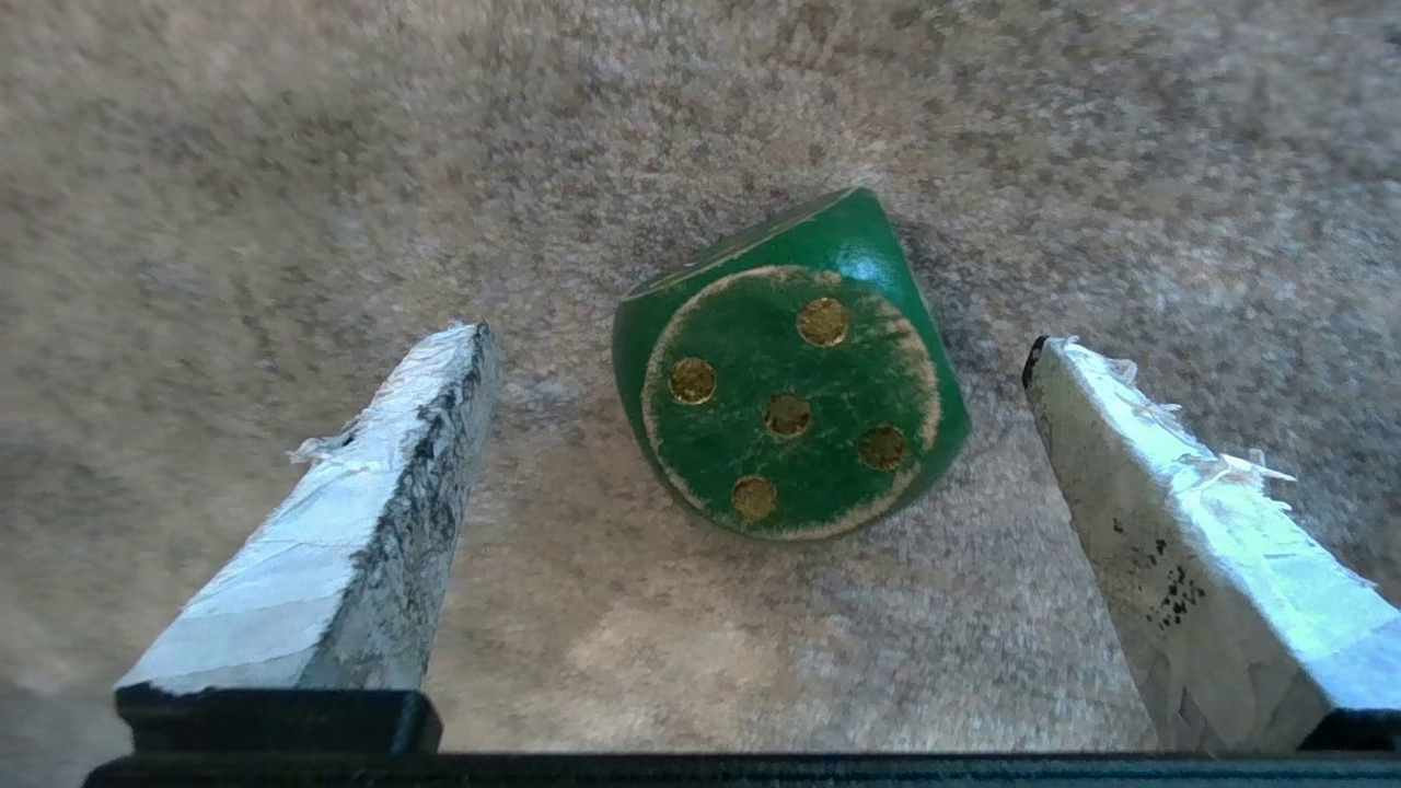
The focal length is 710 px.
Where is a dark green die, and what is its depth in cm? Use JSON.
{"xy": [788, 372], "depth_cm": 10.9}
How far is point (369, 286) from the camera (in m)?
0.172
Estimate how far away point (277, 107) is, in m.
0.160
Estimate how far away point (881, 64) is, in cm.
13.9
